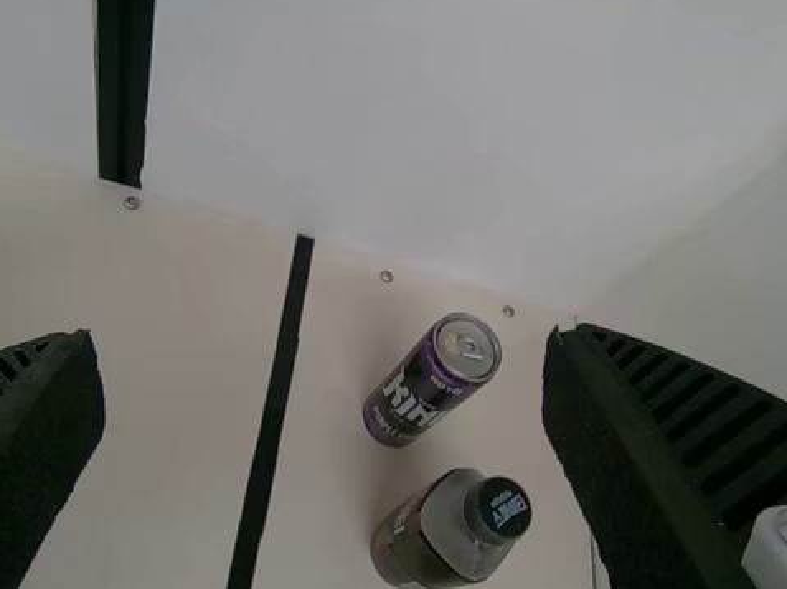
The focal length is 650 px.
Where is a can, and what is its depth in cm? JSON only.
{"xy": [421, 390], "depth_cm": 48.5}
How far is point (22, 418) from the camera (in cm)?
8.8
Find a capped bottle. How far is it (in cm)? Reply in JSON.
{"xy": [439, 537], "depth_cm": 42.2}
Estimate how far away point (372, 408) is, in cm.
56.1
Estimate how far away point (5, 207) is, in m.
0.565
